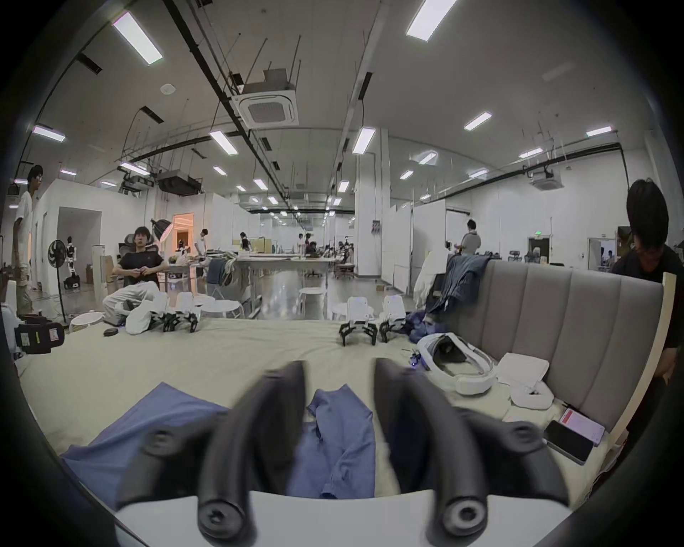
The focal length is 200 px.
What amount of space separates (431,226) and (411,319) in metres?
2.927

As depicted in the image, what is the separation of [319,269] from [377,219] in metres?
4.202

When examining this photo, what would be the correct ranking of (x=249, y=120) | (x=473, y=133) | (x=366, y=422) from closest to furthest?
(x=366, y=422) → (x=249, y=120) → (x=473, y=133)

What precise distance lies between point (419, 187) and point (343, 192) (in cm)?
308.0

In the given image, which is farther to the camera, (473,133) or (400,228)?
(473,133)

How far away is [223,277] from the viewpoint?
2125 millimetres

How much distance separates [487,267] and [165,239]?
7966 mm

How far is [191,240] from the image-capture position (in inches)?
227.07

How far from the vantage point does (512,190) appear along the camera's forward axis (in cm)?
485.9

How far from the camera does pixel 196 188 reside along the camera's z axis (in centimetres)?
557.4

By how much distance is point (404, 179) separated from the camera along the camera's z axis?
23.261 ft

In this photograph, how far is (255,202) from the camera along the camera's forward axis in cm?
735.6

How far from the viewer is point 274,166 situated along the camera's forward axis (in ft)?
23.199

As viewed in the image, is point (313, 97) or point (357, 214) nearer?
point (313, 97)

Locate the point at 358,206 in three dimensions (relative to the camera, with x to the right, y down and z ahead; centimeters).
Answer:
(48.5, -209.1, 606.3)

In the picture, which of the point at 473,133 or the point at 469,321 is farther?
the point at 473,133

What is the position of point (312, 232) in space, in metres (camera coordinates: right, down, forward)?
(-1.126, -1.579, 7.529)

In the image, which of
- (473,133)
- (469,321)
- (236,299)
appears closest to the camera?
(469,321)

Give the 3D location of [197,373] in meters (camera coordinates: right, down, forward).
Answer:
(-0.456, 0.312, 0.479)

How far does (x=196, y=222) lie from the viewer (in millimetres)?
5778

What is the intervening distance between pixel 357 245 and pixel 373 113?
163.40 inches

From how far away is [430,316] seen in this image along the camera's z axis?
3.154 ft

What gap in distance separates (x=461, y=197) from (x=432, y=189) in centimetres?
144.2
